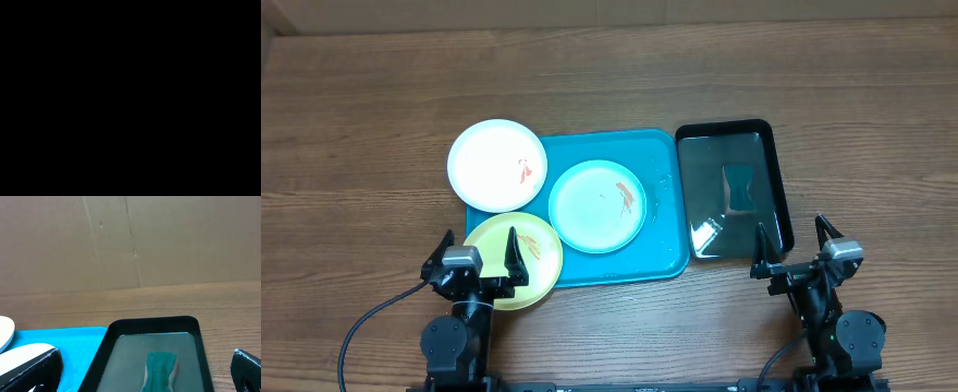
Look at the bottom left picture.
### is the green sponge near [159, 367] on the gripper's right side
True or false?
true

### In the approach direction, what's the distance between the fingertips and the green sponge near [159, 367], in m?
About 0.134 m, forward only.

